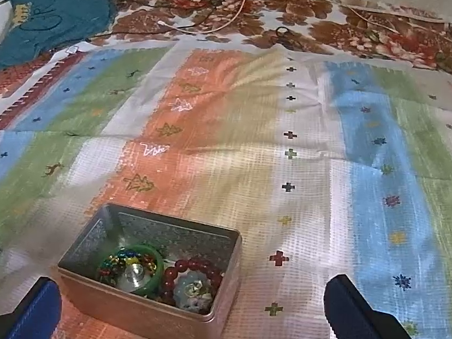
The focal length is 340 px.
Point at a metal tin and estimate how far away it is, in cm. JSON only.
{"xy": [115, 226], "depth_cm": 34.1}
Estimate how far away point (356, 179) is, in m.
0.408
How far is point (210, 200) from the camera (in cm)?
40.8
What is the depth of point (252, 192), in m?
0.413
